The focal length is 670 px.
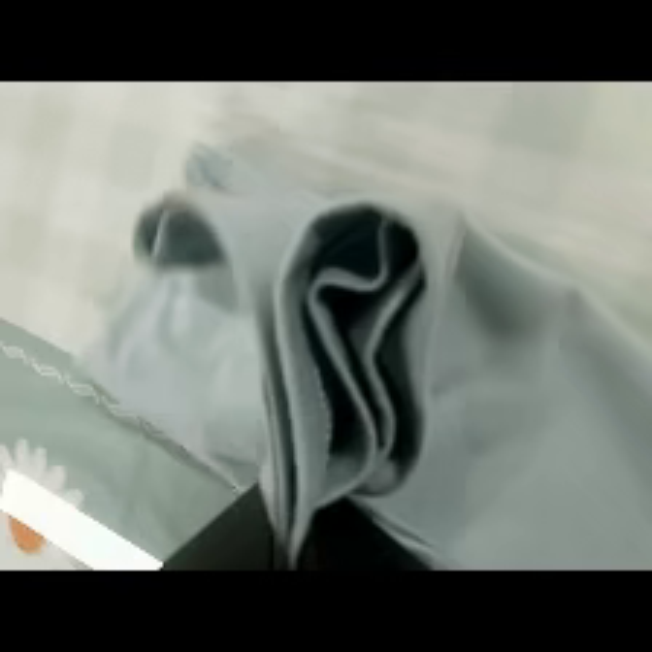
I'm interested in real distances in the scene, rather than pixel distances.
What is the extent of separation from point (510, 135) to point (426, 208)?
0.164 ft

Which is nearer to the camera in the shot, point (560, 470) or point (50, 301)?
point (560, 470)

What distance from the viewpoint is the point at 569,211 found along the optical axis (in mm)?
302

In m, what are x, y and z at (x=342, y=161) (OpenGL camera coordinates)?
(0.031, 0.107, -0.355)

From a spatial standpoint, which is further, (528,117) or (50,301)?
(50,301)

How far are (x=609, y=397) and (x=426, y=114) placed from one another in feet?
0.529

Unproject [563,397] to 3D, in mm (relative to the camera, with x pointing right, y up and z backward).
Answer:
(130, -16, -310)

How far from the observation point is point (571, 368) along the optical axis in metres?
0.307

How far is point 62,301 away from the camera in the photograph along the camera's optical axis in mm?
456

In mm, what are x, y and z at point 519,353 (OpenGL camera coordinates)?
(112, 5, -317)

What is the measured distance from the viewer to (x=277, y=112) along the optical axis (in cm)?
37.2

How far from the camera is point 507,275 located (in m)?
0.314

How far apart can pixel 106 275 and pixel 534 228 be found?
262 mm

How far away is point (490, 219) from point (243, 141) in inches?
5.90

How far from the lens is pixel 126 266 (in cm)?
42.2

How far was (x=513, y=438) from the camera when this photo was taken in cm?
32.0

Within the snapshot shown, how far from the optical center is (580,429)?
1.005ft

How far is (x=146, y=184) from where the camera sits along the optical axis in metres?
0.417

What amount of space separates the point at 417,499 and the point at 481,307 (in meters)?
0.102

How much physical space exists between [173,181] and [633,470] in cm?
29.3

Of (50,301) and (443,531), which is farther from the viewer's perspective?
(50,301)
